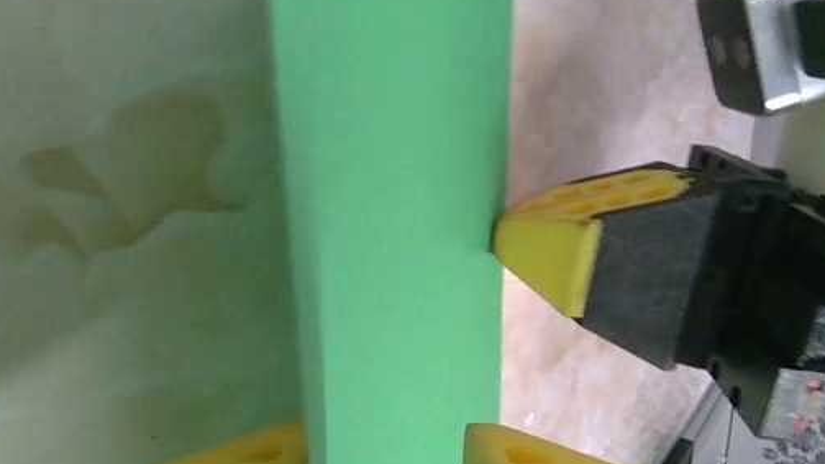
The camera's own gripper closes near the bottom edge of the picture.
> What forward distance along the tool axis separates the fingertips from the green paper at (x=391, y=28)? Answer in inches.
The green paper at (x=391, y=28): 4 inches.
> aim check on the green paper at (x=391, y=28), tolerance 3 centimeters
no
